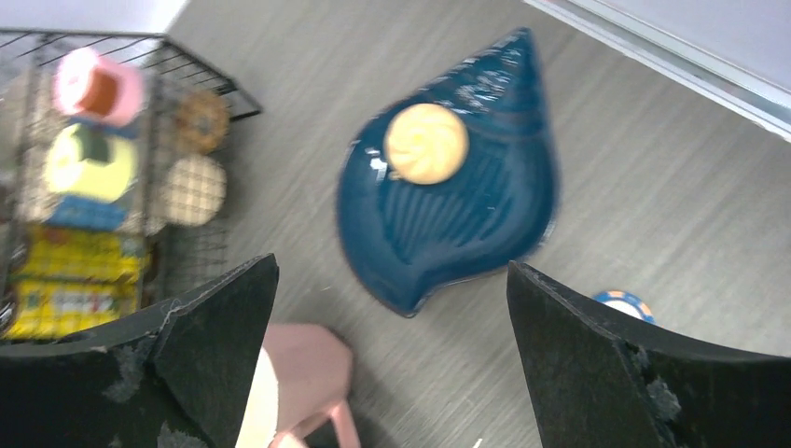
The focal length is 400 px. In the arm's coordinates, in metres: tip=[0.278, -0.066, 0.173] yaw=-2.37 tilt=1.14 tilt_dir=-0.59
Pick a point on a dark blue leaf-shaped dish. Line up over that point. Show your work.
Dark blue leaf-shaped dish: at (448, 219)
Going straight down, the gripper lands at: (484, 291)
Gap right in the picture ≈ -0.020 m
Gap up in the picture ≈ 0.051 m
Picture right, in the arm's axes = (cos(yaw), sin(yaw)) = (cos(-2.37), sin(-2.37)) = (-0.717, -0.697)
Picture up, in the arm's axes = (-sin(yaw), cos(yaw)) = (0.697, -0.717)
Move = gap right · picture right + gap up · picture up = -0.020 · (-0.717, -0.697) + 0.051 · (0.697, -0.717) = (0.050, -0.023) m
New position = tip + move = (0.278, -0.066) + (0.050, -0.023) = (0.328, -0.089) m
Length of the move = √(0.050² + (-0.023)²) = 0.055 m
Already lined up (within 0.02 m)? 0.055 ≥ 0.02, so no
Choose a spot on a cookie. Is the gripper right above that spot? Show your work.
Cookie: at (427, 142)
Going straight down, the gripper lands at: (484, 291)
Gap right in the picture ≈ -0.024 m
Gap up in the picture ≈ 0.100 m
Picture right, in the arm's axes = (cos(yaw), sin(yaw)) = (cos(-2.37), sin(-2.37)) = (-0.717, -0.697)
Picture up, in the arm's axes = (-sin(yaw), cos(yaw)) = (0.697, -0.717)
Move = gap right · picture right + gap up · picture up = -0.024 · (-0.717, -0.697) + 0.100 · (0.697, -0.717) = (0.087, -0.055) m
New position = tip + move = (0.278, -0.066) + (0.087, -0.055) = (0.365, -0.121) m
Length of the move = √(0.087² + (-0.055)²) = 0.103 m
Lined up (within 0.02 m)? 0.103 ≥ 0.02, so no
